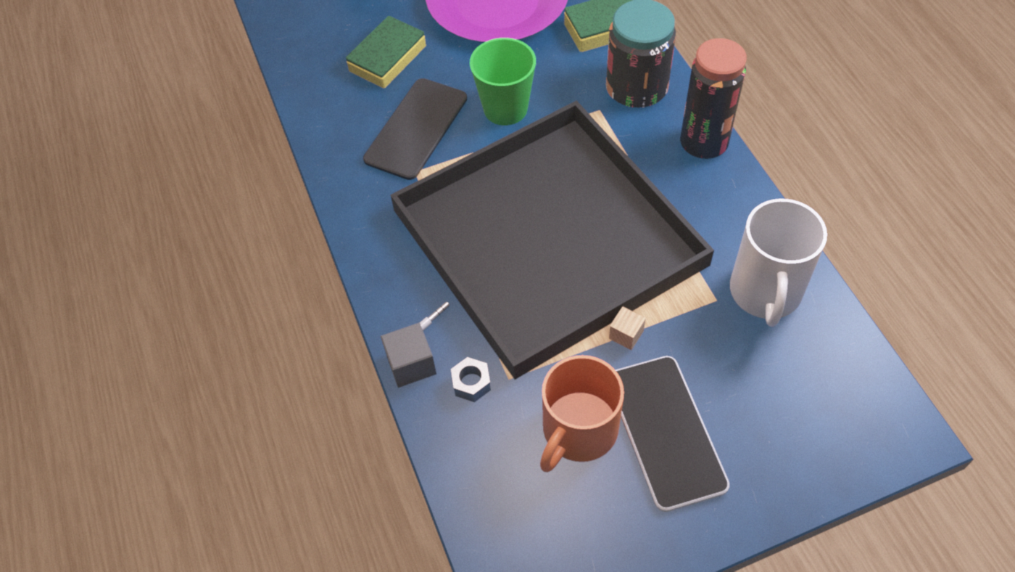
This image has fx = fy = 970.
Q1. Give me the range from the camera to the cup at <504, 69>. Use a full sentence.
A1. The cup at <504, 69> has a depth from the camera of 1.24 m.

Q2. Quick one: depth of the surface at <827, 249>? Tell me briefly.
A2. The surface at <827, 249> sits 2.07 m from the camera.

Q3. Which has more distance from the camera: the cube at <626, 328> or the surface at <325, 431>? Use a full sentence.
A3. Given the surface at <325, 431> and the cube at <626, 328>, the farther one from the lens is the surface at <325, 431>.

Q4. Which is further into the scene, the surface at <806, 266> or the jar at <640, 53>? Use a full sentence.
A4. Between the surface at <806, 266> and the jar at <640, 53>, the greater distance from the camera belongs to the jar at <640, 53>.

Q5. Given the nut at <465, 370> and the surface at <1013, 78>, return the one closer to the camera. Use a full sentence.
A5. Comparing how far the nut at <465, 370> and the surface at <1013, 78> are from the camera, the nearer is the nut at <465, 370>.

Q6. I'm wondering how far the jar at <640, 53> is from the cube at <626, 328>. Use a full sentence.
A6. The jar at <640, 53> lies at a distance from the cube at <626, 328> of about 0.35 m.

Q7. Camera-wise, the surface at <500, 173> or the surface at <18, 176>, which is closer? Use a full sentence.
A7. The surface at <500, 173> and the surface at <18, 176> differ in depth, and the closer of them is the surface at <500, 173>.

